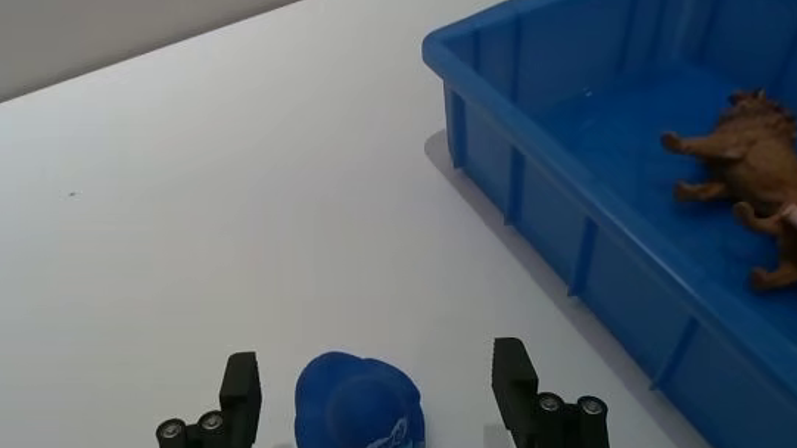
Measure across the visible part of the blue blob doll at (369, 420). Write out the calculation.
Physical span: about 4.3 cm
Edge pixels: (295, 420), (423, 420)
Apparent span = 423 - 295 = 128 px
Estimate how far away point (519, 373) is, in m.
0.17
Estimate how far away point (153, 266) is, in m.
0.28
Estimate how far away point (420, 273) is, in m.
0.26
